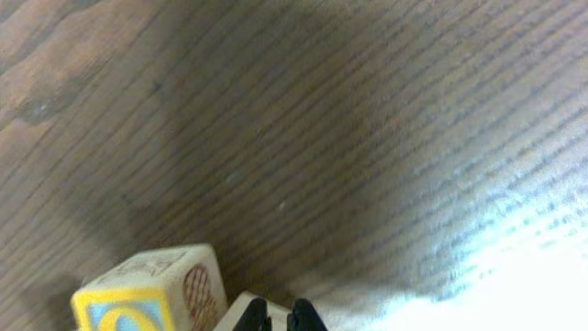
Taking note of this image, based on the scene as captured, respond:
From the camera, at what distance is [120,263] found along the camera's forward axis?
13.0cm

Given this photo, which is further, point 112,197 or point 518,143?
point 112,197

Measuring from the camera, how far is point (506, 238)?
103 mm

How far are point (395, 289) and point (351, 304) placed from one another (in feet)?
0.045

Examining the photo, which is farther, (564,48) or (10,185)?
(10,185)

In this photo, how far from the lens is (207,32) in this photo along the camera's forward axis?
112 mm

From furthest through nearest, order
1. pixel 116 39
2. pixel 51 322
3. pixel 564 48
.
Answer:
1. pixel 51 322
2. pixel 116 39
3. pixel 564 48

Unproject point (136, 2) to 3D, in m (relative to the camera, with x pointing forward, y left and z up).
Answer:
(0.115, 0.047, 0.048)

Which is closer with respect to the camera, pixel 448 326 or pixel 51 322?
pixel 448 326

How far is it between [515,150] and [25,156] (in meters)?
0.154

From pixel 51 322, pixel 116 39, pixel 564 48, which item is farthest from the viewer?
pixel 51 322

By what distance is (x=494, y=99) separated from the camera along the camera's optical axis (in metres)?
0.099

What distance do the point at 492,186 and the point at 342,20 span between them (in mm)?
58

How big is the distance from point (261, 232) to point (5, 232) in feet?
0.336

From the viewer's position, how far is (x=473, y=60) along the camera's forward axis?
0.099 m

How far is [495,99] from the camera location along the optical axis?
99mm

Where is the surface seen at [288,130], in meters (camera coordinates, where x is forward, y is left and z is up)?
(0.111, 0.002, 0.010)

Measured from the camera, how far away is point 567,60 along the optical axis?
9.5 centimetres

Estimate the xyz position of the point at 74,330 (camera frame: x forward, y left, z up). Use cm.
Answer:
(14.0, 8.4, -6.3)

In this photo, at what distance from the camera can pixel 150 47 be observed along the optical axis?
0.116 meters

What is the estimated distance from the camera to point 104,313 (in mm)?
98

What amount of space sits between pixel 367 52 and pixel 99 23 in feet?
0.269

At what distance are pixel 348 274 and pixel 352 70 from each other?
58 millimetres
